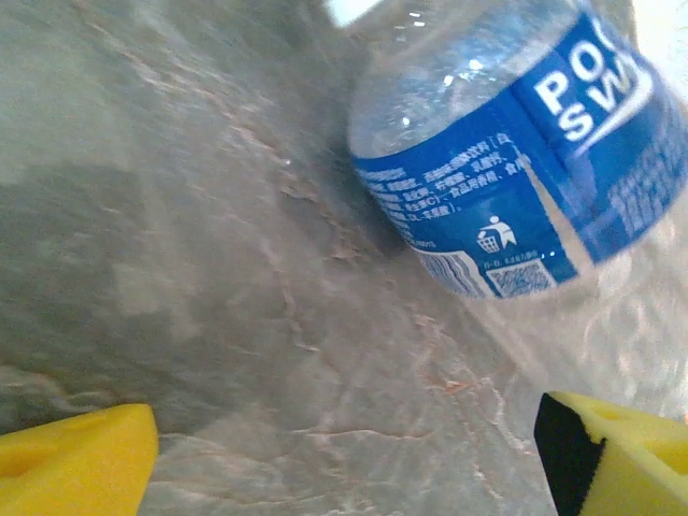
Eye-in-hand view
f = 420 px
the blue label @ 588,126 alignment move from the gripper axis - Right 44 mm and up 61 mm.
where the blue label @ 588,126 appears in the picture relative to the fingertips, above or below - Above.
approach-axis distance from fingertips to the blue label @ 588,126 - 10 mm.
